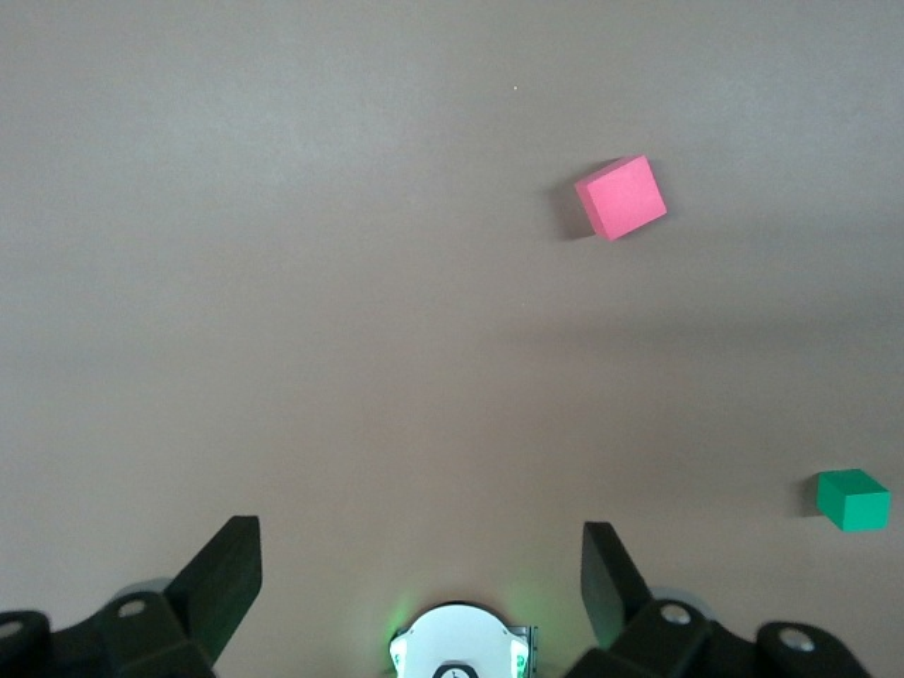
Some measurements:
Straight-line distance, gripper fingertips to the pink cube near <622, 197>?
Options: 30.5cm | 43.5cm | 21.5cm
43.5cm

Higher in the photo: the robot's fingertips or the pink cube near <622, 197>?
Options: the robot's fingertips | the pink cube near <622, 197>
the pink cube near <622, 197>

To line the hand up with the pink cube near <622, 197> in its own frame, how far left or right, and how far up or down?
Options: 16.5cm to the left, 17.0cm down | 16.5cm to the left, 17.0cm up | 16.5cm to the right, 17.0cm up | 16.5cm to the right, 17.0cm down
16.5cm to the right, 17.0cm up

